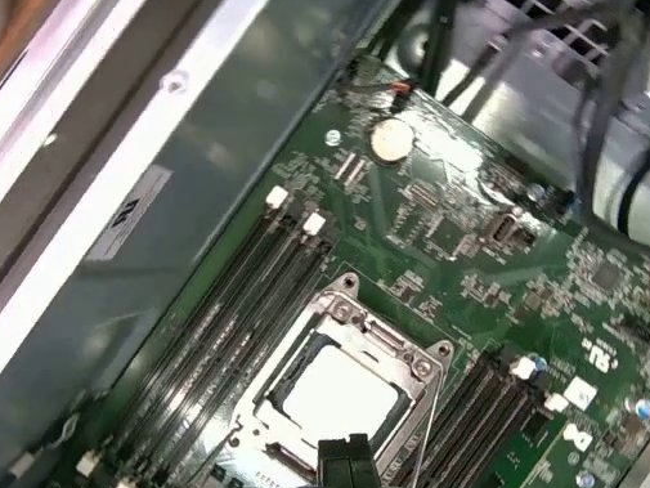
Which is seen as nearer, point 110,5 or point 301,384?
point 301,384

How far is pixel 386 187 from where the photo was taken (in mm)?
247

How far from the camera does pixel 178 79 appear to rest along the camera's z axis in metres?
0.095

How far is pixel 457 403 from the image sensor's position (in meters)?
0.239

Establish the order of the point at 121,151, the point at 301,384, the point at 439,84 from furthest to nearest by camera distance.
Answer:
the point at 439,84
the point at 301,384
the point at 121,151

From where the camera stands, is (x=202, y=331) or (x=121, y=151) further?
(x=202, y=331)

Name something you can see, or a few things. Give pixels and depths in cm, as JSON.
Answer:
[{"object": "cpu cover", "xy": [352, 319], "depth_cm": 24.1}]

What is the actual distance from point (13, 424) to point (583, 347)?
0.241 meters

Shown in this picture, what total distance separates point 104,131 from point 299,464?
7.50 inches

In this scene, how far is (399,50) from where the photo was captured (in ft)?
0.869

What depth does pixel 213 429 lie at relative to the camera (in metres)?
0.239

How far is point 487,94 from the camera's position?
0.264m

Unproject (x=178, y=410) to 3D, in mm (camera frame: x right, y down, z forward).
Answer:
(-70, 79, 239)

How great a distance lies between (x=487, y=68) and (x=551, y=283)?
0.114 m

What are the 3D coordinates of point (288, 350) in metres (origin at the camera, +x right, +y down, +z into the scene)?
(-0.017, 0.051, 0.240)

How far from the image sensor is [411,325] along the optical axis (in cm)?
24.4

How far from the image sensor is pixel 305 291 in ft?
0.796

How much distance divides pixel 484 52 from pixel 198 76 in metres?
0.211
